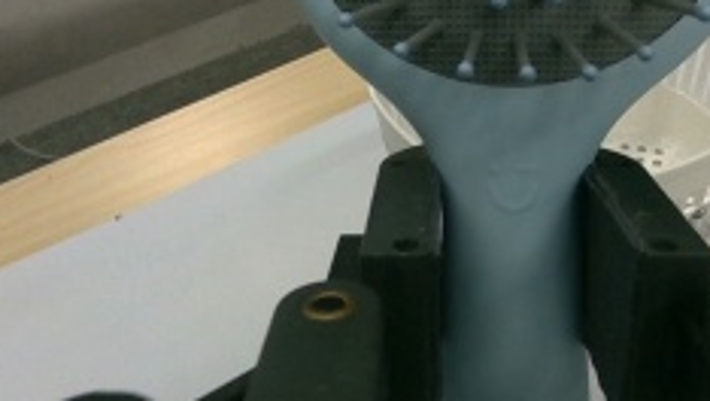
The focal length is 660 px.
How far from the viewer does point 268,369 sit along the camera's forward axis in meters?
0.064

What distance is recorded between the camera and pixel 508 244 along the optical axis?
9.0 centimetres

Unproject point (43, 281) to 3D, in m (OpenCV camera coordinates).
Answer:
(-0.148, 0.038, 0.346)

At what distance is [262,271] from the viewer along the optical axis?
322mm

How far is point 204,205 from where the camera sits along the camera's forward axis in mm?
360

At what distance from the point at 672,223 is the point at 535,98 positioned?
0.077 feet

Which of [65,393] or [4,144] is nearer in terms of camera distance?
[65,393]

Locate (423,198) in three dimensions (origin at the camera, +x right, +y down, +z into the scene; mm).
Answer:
(10, 0, 89)

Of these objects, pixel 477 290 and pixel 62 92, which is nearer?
pixel 477 290

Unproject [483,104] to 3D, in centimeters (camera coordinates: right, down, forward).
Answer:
(1.7, -1.3, 8.6)

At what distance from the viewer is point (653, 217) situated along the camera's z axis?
79 mm

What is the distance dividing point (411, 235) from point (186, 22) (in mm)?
1942

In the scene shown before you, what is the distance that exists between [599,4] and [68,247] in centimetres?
33.2

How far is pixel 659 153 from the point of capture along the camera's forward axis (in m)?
0.318

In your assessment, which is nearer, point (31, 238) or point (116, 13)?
point (31, 238)

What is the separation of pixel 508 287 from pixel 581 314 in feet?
0.040

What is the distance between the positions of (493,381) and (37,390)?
0.262m

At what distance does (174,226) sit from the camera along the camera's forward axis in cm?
35.4

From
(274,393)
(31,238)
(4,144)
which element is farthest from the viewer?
(4,144)

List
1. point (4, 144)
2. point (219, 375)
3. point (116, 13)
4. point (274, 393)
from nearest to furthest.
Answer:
point (274, 393) < point (219, 375) < point (4, 144) < point (116, 13)

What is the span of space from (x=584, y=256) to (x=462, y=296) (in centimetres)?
1.8

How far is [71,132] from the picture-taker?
1641mm

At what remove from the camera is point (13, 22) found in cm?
205.9
